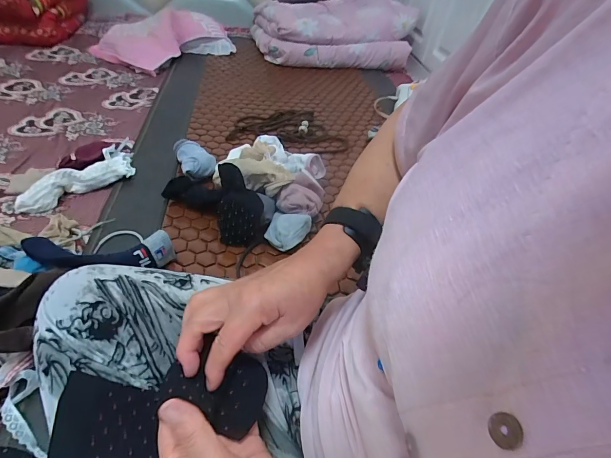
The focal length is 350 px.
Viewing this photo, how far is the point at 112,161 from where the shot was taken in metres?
0.674

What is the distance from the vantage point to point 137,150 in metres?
0.764

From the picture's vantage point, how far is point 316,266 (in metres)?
0.321

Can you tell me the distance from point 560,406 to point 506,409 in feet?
0.058

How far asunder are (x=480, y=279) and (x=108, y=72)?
52.47 inches

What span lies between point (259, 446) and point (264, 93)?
101.8cm

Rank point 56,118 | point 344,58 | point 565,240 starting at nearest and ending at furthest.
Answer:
point 565,240
point 56,118
point 344,58

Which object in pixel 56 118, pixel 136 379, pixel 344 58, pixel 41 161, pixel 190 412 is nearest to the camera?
pixel 190 412

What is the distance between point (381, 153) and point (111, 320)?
32.7cm

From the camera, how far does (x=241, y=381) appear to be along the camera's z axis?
0.308 metres

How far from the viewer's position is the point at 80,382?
30.3 cm

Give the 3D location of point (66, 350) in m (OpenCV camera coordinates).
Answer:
(-0.221, 0.112, 0.311)

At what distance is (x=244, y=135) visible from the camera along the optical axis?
900 mm

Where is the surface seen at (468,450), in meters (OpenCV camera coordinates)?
(0.065, 0.088, 0.142)

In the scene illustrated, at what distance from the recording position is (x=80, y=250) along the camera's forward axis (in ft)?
1.848

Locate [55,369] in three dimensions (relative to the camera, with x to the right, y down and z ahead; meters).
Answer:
(-0.230, 0.129, 0.308)

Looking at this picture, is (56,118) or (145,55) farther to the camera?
(145,55)

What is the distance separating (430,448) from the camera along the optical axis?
6.23 inches

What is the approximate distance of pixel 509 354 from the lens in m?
0.142

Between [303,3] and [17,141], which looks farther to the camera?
[303,3]

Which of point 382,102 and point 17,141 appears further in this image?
point 382,102

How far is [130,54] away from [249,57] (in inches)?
16.68

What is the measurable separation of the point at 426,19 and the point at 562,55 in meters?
1.314
